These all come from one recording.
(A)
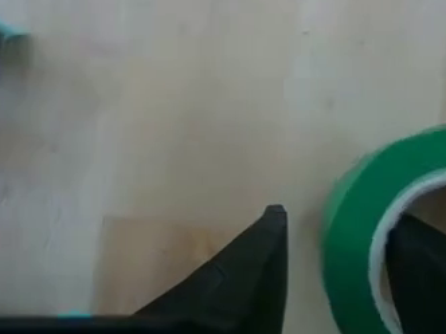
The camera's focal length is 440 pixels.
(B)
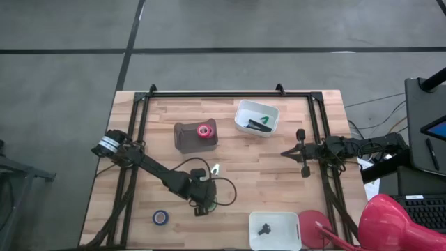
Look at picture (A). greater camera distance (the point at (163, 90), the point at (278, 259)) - the point at (163, 90)
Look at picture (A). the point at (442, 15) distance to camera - 13.2 centimetres
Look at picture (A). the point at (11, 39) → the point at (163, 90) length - 4.9 centimetres
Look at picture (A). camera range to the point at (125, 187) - 14.2 centimetres
